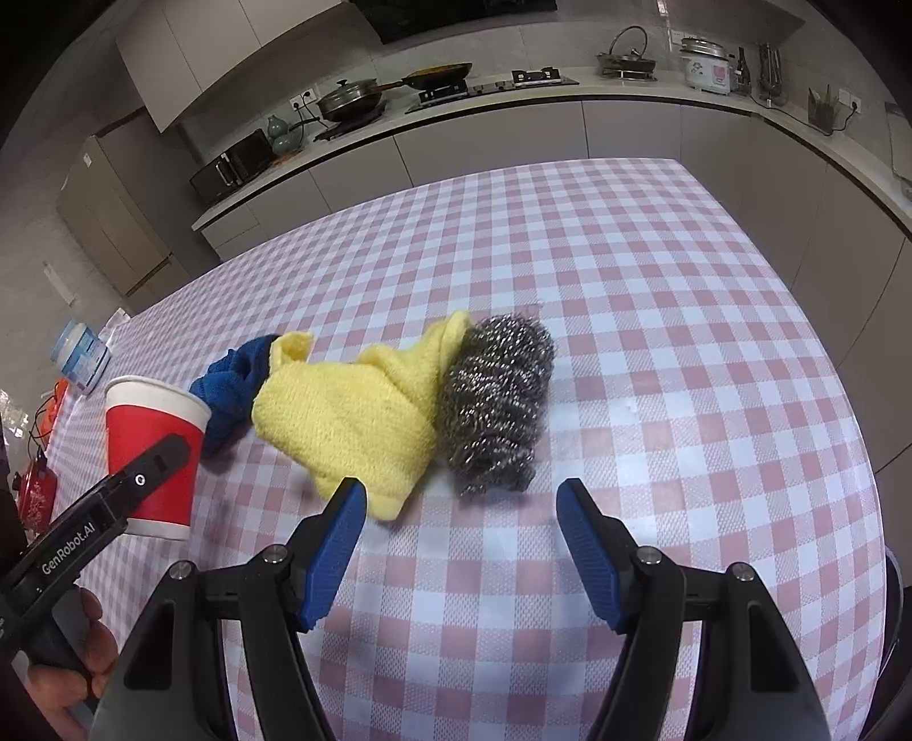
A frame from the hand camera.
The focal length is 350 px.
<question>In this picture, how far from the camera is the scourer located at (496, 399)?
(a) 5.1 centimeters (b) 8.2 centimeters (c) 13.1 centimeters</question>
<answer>c</answer>
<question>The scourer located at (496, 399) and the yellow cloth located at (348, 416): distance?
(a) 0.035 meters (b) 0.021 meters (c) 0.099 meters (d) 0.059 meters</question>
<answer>d</answer>
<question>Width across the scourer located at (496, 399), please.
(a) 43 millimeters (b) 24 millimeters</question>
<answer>a</answer>
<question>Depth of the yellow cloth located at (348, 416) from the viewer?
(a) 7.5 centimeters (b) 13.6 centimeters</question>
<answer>b</answer>
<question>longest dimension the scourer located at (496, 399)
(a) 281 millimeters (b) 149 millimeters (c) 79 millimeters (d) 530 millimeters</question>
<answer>c</answer>
